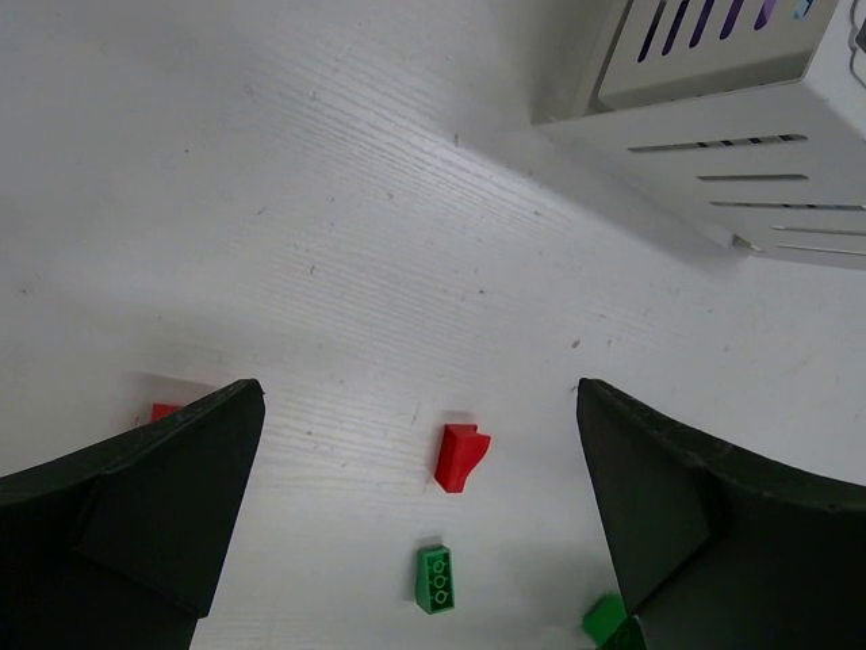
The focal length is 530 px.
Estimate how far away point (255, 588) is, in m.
0.255
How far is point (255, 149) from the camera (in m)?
0.207
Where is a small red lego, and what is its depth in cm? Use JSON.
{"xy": [460, 457], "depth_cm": 26.8}
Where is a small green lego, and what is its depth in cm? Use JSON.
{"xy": [435, 578], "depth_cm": 28.5}
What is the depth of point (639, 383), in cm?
32.8
